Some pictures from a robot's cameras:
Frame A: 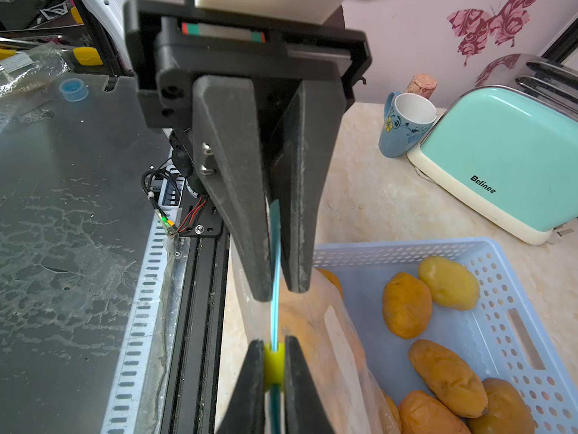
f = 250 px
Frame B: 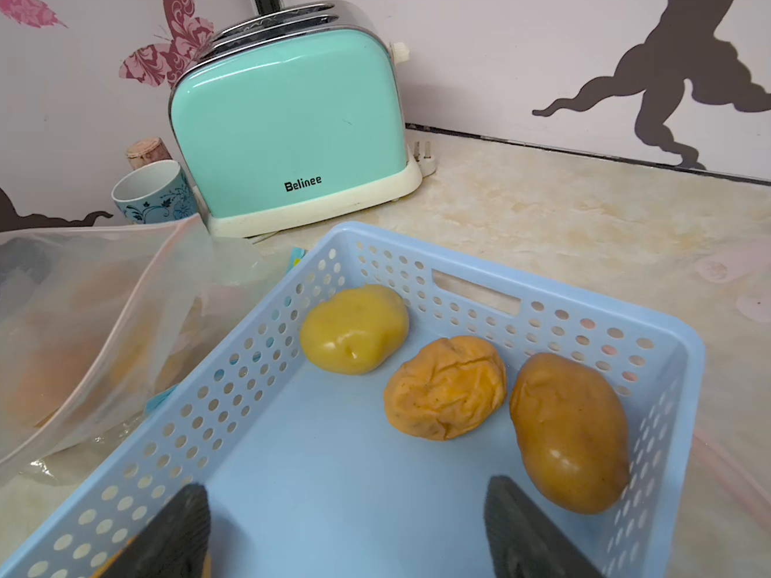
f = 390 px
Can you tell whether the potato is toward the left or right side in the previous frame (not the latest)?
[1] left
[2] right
2
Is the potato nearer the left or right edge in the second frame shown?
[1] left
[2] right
2
